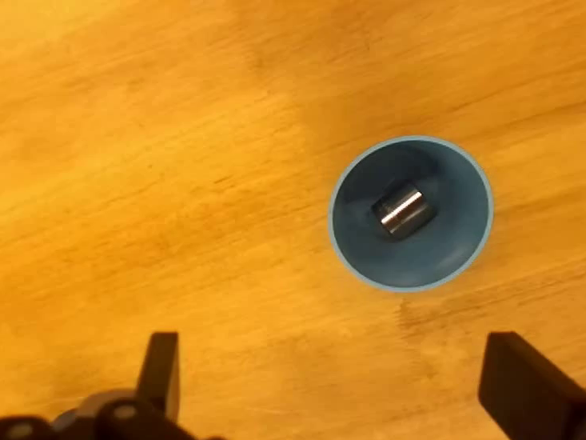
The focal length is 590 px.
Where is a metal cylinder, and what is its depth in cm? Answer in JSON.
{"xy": [400, 209], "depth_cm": 35.1}
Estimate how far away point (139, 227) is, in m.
0.399
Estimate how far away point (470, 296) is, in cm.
37.7
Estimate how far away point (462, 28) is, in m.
0.329
